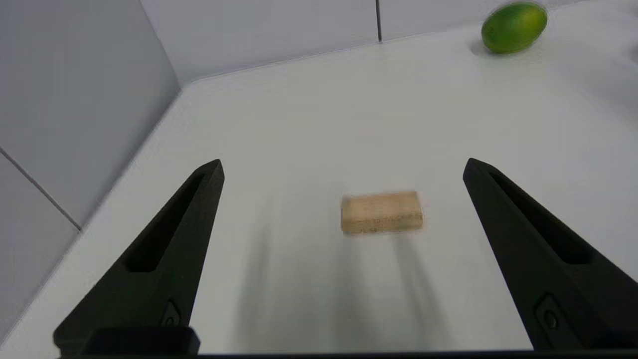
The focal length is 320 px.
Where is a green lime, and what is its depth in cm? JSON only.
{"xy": [514, 20], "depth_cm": 41.8}
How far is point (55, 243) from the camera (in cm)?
29.3
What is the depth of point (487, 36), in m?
0.447
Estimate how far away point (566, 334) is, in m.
0.071
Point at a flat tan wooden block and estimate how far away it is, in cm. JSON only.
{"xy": [381, 212], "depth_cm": 24.7}
